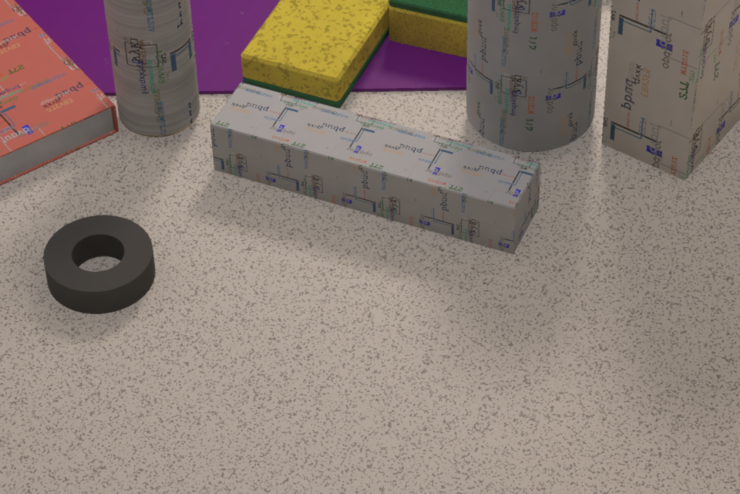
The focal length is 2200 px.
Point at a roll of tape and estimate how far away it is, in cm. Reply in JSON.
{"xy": [105, 283], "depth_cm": 130.3}
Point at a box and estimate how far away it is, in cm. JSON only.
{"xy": [377, 167], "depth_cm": 134.1}
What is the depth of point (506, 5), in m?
1.319
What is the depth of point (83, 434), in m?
1.245
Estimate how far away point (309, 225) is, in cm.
136.3
